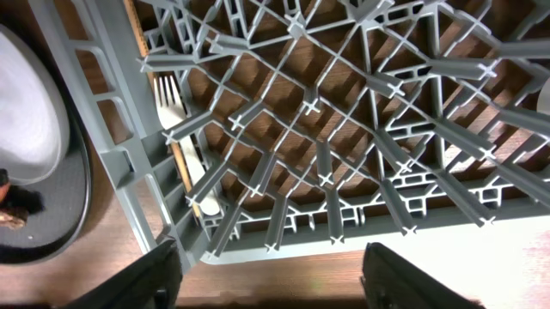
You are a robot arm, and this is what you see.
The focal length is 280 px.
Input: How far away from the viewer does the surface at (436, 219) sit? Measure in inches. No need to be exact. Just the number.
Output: 11
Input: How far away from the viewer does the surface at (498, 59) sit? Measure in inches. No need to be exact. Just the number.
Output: 9
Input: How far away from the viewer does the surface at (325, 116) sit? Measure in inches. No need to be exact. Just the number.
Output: 11
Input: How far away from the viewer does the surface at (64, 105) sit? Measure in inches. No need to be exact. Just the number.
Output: 12
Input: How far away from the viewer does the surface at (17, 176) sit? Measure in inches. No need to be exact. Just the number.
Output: 14
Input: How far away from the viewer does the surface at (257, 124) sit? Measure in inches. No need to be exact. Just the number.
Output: 11
